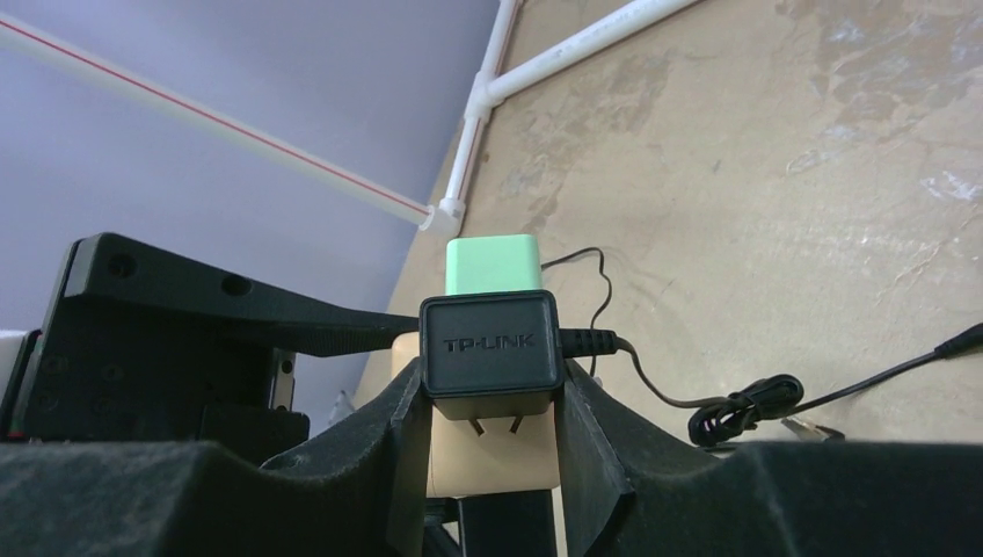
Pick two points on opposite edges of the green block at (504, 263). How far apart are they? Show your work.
Physical span ≈ 4.0 cm
Opposite edges: (446, 267), (540, 261)
Apparent span = √((540 - 446)² + (267 - 261)²) = 94 px
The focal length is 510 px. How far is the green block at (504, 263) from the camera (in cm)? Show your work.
Distance = focal length · physical span / apparent span = 510 · 4.0 / 94 = 21.7 cm
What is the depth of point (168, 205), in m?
0.604
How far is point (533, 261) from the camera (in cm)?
21.4
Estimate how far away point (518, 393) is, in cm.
12.1
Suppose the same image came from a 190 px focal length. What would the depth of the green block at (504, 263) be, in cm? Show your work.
Distance = focal length · physical span / apparent span = 190 · 4.0 / 94 = 8.1 cm
